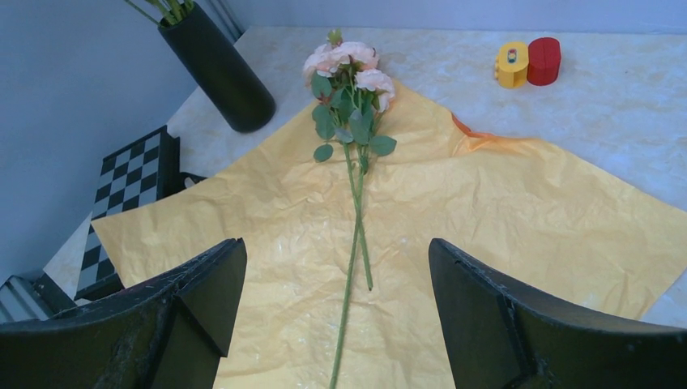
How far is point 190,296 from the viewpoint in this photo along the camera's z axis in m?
0.10

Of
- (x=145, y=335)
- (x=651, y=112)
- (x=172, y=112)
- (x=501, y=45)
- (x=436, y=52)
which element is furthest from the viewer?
(x=172, y=112)

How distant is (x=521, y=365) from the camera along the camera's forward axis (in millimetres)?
73

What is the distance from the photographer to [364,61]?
0.53m

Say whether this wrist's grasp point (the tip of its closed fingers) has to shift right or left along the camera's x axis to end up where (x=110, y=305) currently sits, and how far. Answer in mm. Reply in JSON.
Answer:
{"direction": "left", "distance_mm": 48}

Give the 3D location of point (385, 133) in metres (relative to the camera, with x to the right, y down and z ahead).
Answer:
(0.063, -0.097, 0.534)

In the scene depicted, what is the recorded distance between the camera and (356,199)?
0.48 m

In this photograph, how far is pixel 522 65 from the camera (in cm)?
47.5

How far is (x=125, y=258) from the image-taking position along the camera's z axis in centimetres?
48.8

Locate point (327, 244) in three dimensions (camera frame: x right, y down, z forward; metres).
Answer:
(-0.021, 0.063, 0.465)

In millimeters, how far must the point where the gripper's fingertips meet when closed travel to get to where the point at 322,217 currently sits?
338

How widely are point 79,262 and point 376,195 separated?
55.9cm

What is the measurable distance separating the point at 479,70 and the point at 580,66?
0.13m

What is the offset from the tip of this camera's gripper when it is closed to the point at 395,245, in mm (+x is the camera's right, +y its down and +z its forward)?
(68, 39, 283)

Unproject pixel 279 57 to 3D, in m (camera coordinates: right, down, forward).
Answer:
(-0.138, -0.302, 0.756)

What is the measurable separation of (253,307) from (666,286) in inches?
17.35

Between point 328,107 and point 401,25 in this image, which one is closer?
point 328,107

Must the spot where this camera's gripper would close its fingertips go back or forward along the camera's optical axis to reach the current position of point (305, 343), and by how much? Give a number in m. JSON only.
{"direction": "forward", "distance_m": 0.257}

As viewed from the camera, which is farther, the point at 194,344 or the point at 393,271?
the point at 393,271

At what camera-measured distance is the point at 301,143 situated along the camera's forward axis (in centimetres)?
58.5

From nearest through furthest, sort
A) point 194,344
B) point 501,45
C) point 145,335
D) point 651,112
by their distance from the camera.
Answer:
point 145,335, point 194,344, point 651,112, point 501,45

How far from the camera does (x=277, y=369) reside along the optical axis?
0.40 metres

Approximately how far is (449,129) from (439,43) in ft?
0.67

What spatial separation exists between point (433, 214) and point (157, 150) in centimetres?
52.6

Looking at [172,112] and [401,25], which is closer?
[401,25]

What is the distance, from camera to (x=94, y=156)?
725mm

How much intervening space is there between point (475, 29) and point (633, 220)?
0.40m
